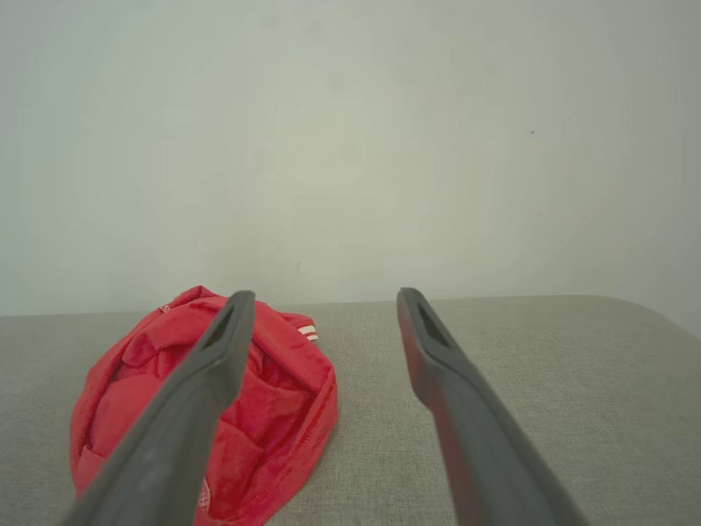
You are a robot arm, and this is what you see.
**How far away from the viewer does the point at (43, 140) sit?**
0.603 m, roughly.

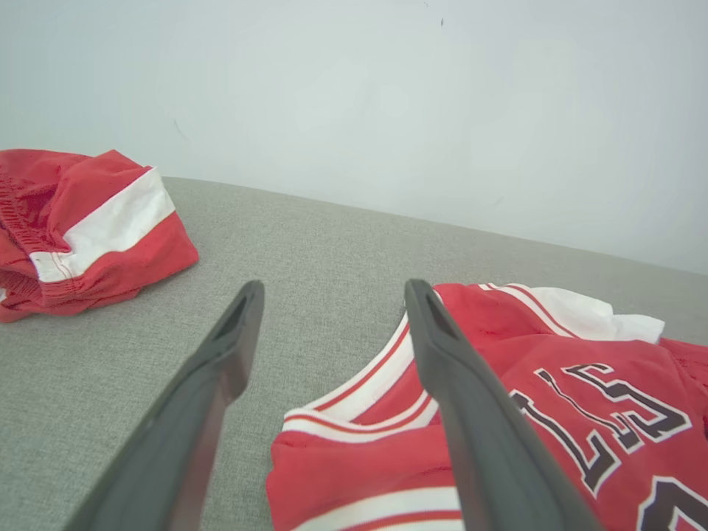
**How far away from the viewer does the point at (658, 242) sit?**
0.717 m, roughly.

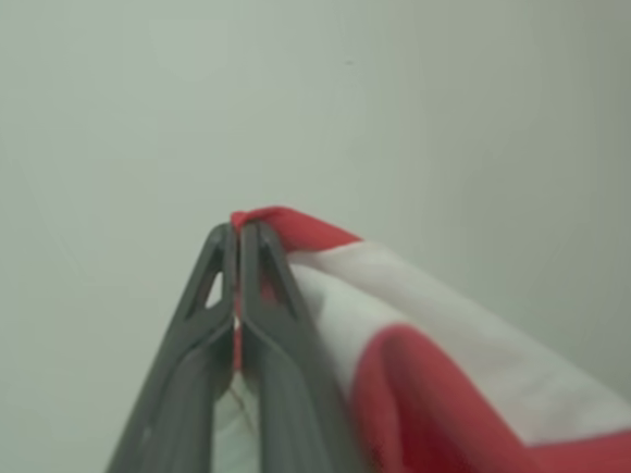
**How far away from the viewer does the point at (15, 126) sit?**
0.442 m, roughly.

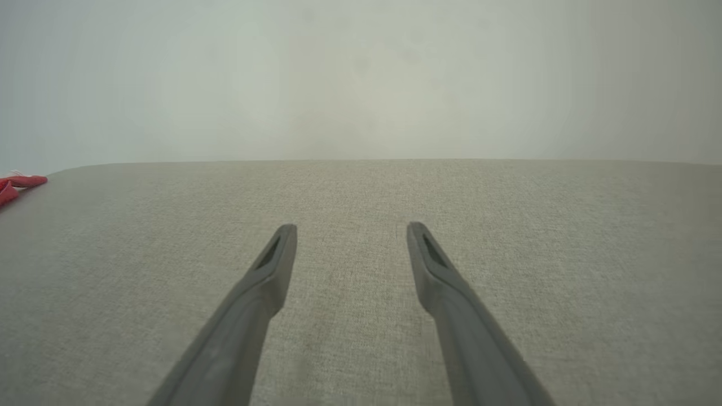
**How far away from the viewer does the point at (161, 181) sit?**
0.312 m, roughly.

